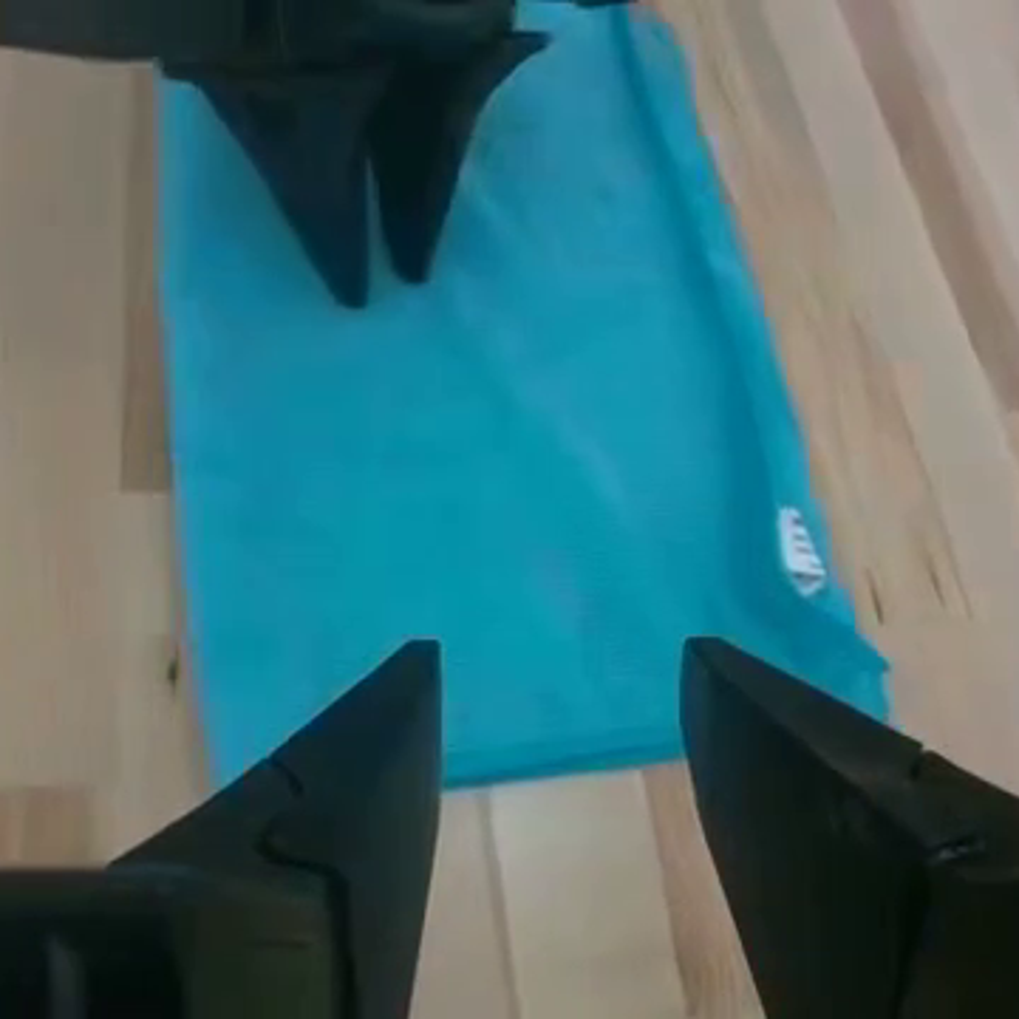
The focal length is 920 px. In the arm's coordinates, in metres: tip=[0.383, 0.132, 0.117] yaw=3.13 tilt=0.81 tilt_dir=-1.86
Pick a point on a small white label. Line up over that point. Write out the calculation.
Small white label: at (799, 547)
Spot straight below the gripper: (363, 793)
Gap right in the image: about 0.135 m
Gap up in the image: about 0.080 m
Image right, in the arm's axes = (cos(yaw), sin(yaw)) = (cos(3.13), sin(3.13)) = (-1.000, 0.012)
Image up, in the arm's axes = (-sin(yaw), cos(yaw)) = (-0.012, -1.000)
Move = gap right * image right + gap up * image up = 0.135 * (-1.000, 0.012) + 0.080 * (-0.012, -1.000) = (-0.136, -0.078) m
Target = tip + move = (0.383, 0.132) + (-0.136, -0.078) = (0.247, 0.054) m
Length of the move = sqrt((-0.136)^2 + (-0.078)^2) = 0.157 m
Already lined up (within 0.02 m)? 0.157 >= 0.02, so no
